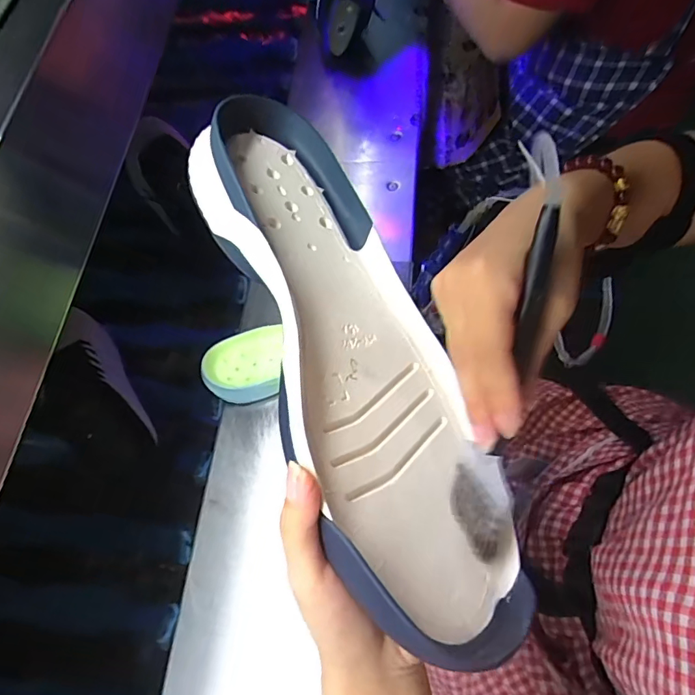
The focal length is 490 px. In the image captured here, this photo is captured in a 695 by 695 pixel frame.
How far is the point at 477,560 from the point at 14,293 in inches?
23.87

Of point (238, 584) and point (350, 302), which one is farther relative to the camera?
point (238, 584)

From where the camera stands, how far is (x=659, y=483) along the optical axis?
0.317 m

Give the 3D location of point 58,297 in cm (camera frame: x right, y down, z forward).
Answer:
(-37.7, -6.6, 63.3)

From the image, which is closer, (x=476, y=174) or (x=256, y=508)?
(x=256, y=508)

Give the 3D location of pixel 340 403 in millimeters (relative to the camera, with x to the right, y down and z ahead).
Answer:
(-4, 31, 265)

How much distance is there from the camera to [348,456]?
25.0 cm

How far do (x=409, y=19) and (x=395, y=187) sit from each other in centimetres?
41.9

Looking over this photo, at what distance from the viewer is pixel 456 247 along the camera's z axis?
567 millimetres

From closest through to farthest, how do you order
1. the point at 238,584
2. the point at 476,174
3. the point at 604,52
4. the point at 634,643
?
the point at 634,643
the point at 238,584
the point at 604,52
the point at 476,174

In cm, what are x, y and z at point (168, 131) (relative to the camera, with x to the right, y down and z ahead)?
(-31.2, -37.7, 84.6)

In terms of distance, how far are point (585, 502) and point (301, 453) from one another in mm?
318

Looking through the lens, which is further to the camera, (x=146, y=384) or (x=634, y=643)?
(x=146, y=384)

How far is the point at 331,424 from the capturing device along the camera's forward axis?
0.839ft

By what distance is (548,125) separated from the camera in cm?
85.5

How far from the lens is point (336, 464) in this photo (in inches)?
9.64

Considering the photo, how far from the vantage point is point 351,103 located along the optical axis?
859mm

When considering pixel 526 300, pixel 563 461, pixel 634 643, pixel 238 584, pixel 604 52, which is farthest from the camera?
pixel 604 52

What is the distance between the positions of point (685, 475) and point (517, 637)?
156 millimetres

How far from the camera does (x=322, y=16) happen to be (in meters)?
0.843

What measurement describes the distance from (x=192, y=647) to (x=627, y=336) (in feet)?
2.008

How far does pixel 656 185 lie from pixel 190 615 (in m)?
0.600

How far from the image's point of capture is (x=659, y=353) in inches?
22.35
